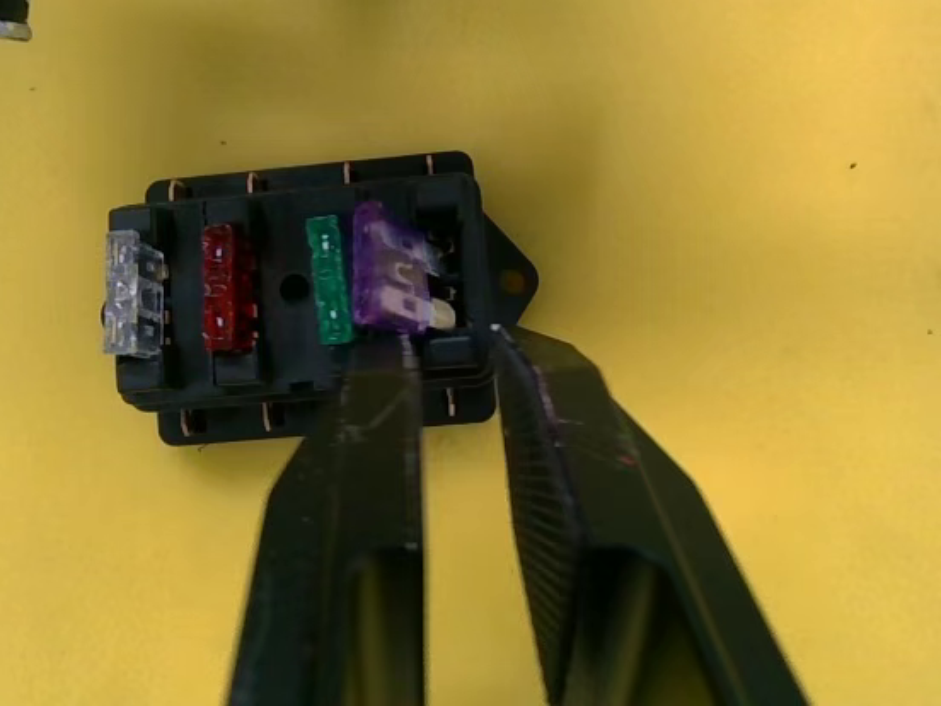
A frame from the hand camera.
what depth is the red fuse seen at (230, 312) at
I need it in millimeters.
~110 mm.
Tell me how long the red fuse seen at (230, 312) is, end to end. I need it in millimeters.
~21 mm.
